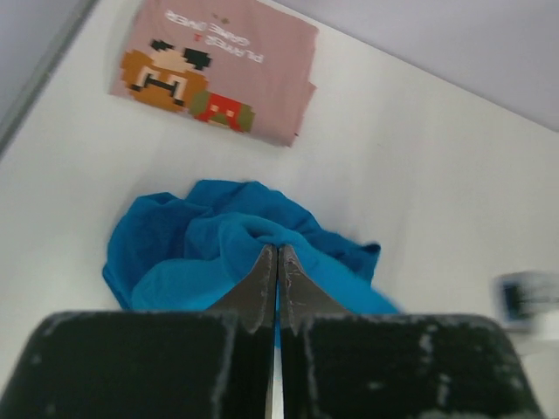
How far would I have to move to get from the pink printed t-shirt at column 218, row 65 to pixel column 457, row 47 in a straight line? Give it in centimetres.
37.4 centimeters
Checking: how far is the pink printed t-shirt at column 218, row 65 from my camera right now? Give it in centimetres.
45.1 centimeters
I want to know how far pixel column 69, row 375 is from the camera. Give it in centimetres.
3.1 centimeters
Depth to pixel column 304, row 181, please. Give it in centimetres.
47.7 centimeters
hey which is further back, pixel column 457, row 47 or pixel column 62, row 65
Pixel column 457, row 47
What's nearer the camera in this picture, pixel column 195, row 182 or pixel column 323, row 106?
Pixel column 195, row 182
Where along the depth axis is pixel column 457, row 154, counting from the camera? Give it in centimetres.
55.9 centimeters
